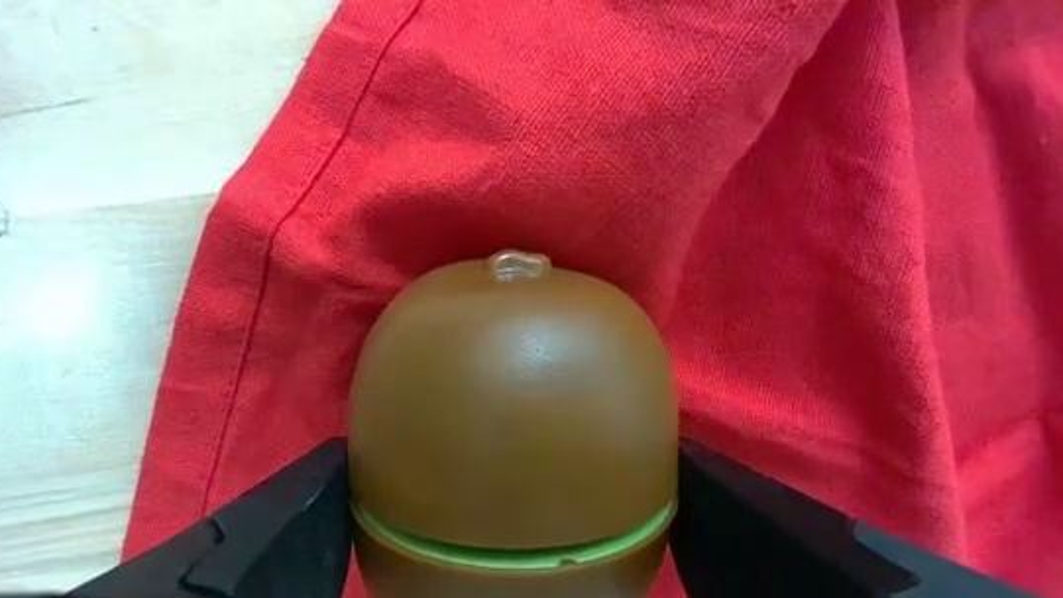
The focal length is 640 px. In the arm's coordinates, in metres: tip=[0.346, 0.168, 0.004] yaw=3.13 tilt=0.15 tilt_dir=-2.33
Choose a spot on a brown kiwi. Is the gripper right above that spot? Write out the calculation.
Brown kiwi: at (511, 482)
Going straight down, the gripper lands at: (520, 470)
Gap right in the image ≈ -0.006 m
Gap up in the image ≈ 0.011 m
Image right, in the arm's axes = (cos(yaw), sin(yaw)) = (cos(3.13), sin(3.13)) = (-1.000, 0.012)
Image up, in the arm's axes = (-sin(yaw), cos(yaw)) = (-0.012, -1.000)
Move = gap right × image right + gap up × image up = -0.006 × (-1.000, 0.012) + 0.011 × (-0.012, -1.000) = (0.006, -0.011) m
New position = tip + move = (0.346, 0.168) + (0.006, -0.011) = (0.352, 0.157) m
Distance to move = √(0.006² + (-0.011)²) = 0.013 m
Lined up (within 0.02 m)? 0.013 < 0.02, so yes
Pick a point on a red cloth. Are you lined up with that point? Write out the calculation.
Red cloth: at (773, 237)
Going straight down, the gripper lands at: (520, 470)
Gap right in the image ≈ 0.045 m
Gap up in the image ≈ 0.040 m
Image right, in the arm's axes = (cos(yaw), sin(yaw)) = (cos(3.13), sin(3.13)) = (-1.000, 0.012)
Image up, in the arm's axes = (-sin(yaw), cos(yaw)) = (-0.012, -1.000)
Move = gap right × image right + gap up × image up = 0.045 × (-1.000, 0.012) + 0.040 × (-0.012, -1.000) = (-0.045, -0.039) m
New position = tip + move = (0.346, 0.168) + (-0.045, -0.039) = (0.301, 0.129) m
Distance to move = √((-0.045)² + (-0.039)²) = 0.060 m
Lined up (within 0.02 m)? 0.060 ≥ 0.02, so no
